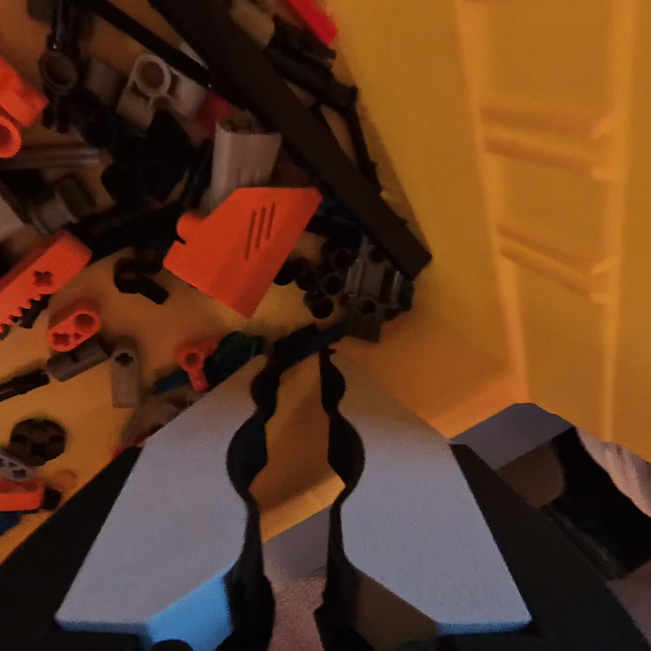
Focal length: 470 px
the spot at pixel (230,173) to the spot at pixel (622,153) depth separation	4.3 centimeters
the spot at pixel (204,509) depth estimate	7.6 centimeters
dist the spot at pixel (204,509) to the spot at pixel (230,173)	7.7 centimeters
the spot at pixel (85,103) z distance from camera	10.5 centimeters
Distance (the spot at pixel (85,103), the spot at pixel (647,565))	36.6 centimeters
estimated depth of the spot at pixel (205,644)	6.4 centimeters
